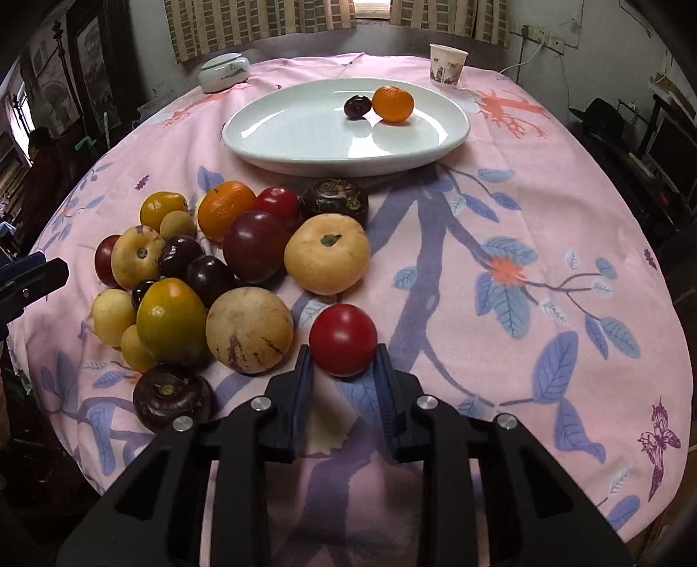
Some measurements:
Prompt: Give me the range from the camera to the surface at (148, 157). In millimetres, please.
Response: 293 millimetres, roughly.

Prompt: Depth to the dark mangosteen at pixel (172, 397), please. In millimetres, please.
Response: Roughly 94 millimetres from the viewpoint.

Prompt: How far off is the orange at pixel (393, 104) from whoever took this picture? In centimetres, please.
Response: Maybe 23.2 centimetres.

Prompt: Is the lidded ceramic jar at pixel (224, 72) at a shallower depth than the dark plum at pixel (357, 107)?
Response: no

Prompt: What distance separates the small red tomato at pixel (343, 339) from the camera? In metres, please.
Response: Maybe 0.107 metres.

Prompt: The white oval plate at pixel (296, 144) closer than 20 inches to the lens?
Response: yes

